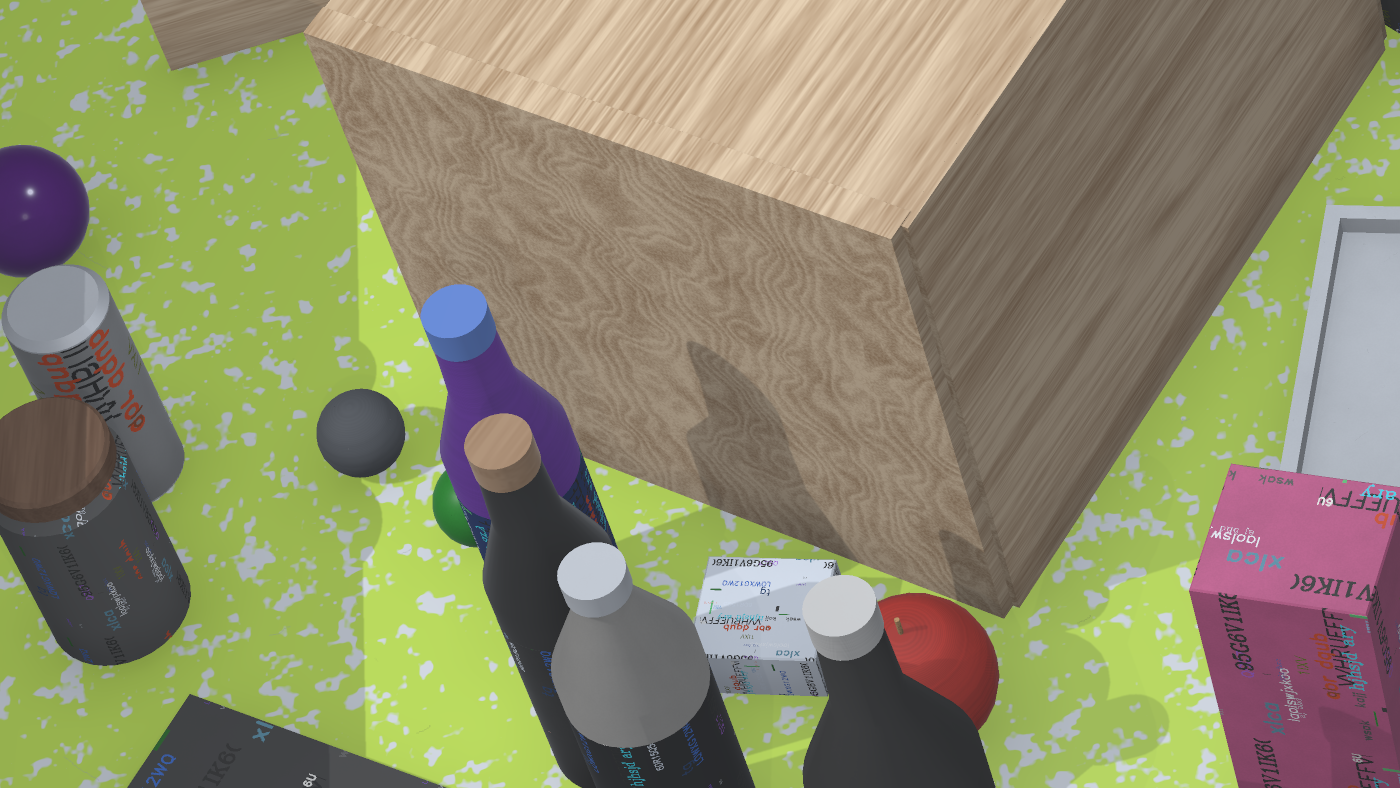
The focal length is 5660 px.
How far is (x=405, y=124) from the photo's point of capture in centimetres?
255.0

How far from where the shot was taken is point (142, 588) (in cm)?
266.3

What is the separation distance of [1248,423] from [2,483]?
0.579 m

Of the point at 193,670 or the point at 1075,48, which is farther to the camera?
the point at 193,670

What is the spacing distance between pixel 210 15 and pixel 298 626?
0.374 metres

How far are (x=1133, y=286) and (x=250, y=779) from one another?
0.467 meters

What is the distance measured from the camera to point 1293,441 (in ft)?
8.581

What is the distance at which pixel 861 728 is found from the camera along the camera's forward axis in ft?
7.530

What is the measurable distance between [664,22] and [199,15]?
473 millimetres

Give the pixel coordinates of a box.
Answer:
(761,624)

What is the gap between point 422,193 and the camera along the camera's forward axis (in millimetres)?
2594

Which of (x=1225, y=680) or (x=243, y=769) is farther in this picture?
(x=243, y=769)

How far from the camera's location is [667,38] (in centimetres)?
248.7

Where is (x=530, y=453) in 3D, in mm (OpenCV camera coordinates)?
(-73, 26, 2430)

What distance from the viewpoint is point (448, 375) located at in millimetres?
2502

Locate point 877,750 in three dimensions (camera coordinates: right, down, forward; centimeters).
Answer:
(7.2, 14.5, 229.9)

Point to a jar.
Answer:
[87,534]

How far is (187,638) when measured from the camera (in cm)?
270.2

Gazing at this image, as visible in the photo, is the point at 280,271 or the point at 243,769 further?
the point at 280,271
